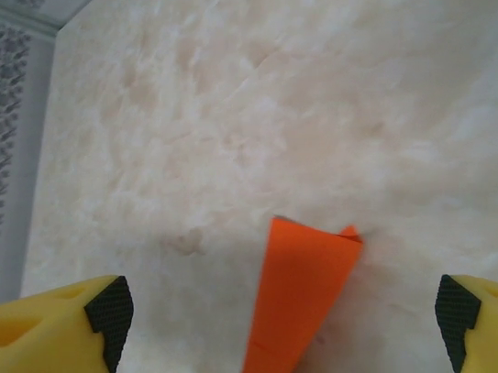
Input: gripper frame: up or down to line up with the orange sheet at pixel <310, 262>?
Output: Move the gripper down.
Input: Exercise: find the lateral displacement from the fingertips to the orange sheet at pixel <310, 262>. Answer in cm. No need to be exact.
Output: 2cm right or so.
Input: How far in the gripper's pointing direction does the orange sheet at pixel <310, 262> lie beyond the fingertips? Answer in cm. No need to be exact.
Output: Approximately 13cm.
